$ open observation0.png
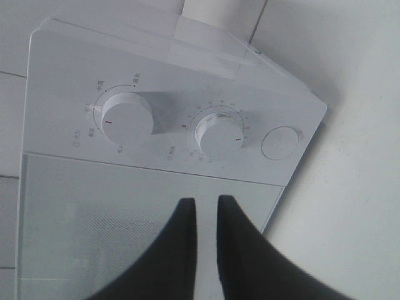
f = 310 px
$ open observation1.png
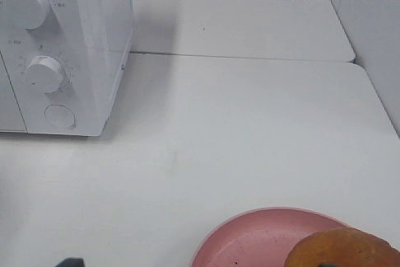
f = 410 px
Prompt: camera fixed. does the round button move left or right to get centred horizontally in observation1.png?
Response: Right.

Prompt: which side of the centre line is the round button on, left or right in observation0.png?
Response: Right.

